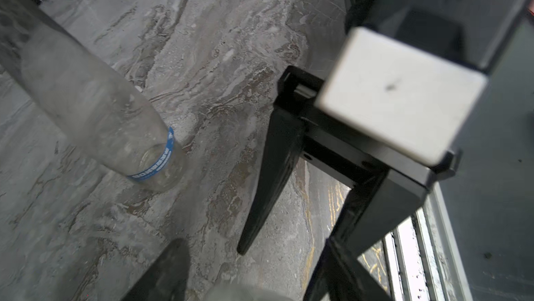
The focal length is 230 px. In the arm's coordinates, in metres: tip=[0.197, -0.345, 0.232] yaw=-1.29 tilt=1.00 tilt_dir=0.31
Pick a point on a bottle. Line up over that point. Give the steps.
Bottle: at (98, 108)
Going straight down, the gripper lands at: (266, 262)
Offset right in the picture ≈ -0.133 m
Offset up in the picture ≈ 0.100 m
Picture right, in the arm's axes = (cos(yaw), sin(yaw)) = (cos(-1.29), sin(-1.29)) = (0.277, -0.961)
Picture up, in the arm's axes = (-sin(yaw), cos(yaw)) = (0.961, 0.277)
Move = offset right × picture right + offset up × picture up = -0.133 × (0.277, -0.961) + 0.100 × (0.961, 0.277) = (0.059, 0.156) m
New position = tip + move = (0.197, -0.345) + (0.059, 0.156) = (0.256, -0.189) m
Distance to move = √(0.059² + 0.156²) = 0.167 m
Lined up before the move (within 0.02 m)? 0.167 ≥ 0.02, so no
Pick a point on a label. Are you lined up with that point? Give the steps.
Label: at (159, 164)
Going straight down, the gripper lands at: (266, 262)
Offset right in the picture ≈ -0.122 m
Offset up in the picture ≈ 0.093 m
Picture right, in the arm's axes = (cos(yaw), sin(yaw)) = (cos(-1.29), sin(-1.29)) = (0.277, -0.961)
Picture up, in the arm's axes = (-sin(yaw), cos(yaw)) = (0.961, 0.277)
Move = offset right × picture right + offset up × picture up = -0.122 × (0.277, -0.961) + 0.093 × (0.961, 0.277) = (0.056, 0.143) m
New position = tip + move = (0.197, -0.345) + (0.056, 0.143) = (0.253, -0.202) m
Distance to move = √(0.056² + 0.143²) = 0.154 m
Lined up (within 0.02 m)? 0.154 ≥ 0.02, so no
